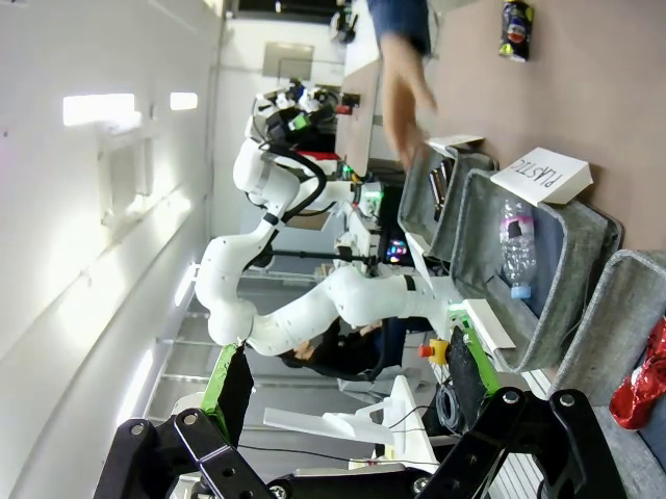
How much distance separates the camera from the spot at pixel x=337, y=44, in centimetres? Close to 537.7 centimetres.
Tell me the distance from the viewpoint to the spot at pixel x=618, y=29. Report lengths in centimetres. 32.7 centimetres or so.
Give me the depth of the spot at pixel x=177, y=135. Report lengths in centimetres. Depth: 406.1 centimetres.
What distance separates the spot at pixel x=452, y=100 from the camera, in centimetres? I'd estimate 87.6 centimetres.
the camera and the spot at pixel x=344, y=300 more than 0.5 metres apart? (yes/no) yes
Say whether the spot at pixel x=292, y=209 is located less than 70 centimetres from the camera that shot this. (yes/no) no
